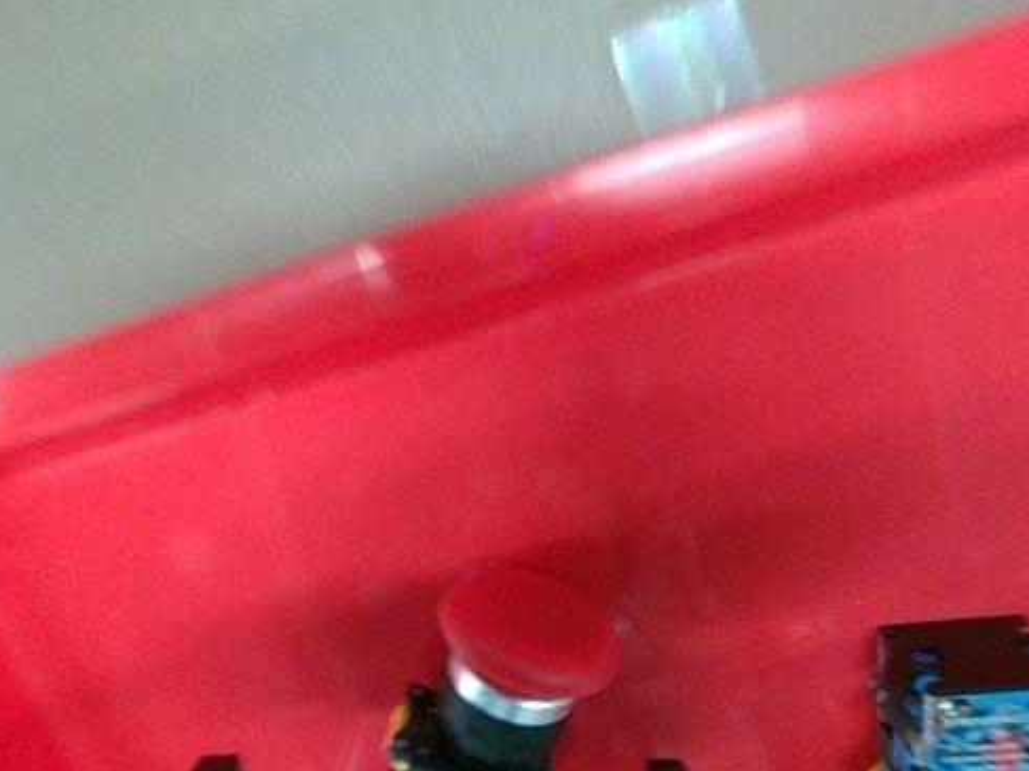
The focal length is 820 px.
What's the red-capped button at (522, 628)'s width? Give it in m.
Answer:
0.038 m
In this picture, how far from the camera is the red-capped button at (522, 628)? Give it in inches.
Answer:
6.5 in
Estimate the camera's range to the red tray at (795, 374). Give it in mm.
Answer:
165 mm
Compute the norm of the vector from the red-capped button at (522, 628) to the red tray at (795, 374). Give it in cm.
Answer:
7.5 cm
